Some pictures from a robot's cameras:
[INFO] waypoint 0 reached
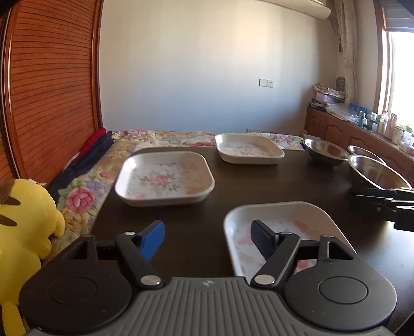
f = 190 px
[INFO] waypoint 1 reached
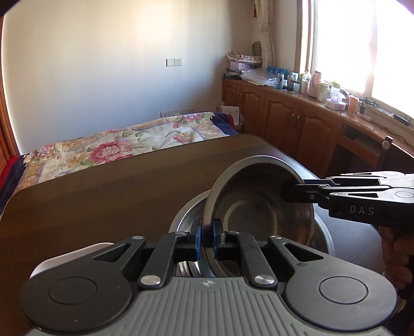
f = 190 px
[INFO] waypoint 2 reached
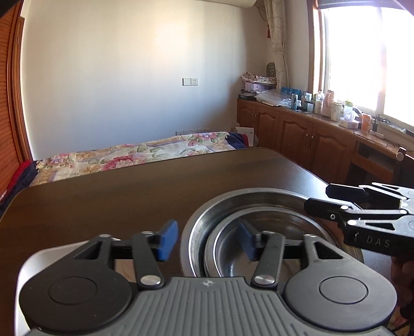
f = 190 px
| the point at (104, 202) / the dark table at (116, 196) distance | 25 mm |
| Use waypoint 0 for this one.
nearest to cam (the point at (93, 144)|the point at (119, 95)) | the point at (93, 144) |
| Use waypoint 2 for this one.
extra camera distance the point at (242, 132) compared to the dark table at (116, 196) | 1732 mm |
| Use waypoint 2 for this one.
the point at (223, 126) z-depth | 2228 mm |
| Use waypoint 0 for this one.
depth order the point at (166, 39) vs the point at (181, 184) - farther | the point at (166, 39) |
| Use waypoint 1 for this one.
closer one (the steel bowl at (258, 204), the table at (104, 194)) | the steel bowl |
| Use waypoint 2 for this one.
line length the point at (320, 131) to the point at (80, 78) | 2181 mm |
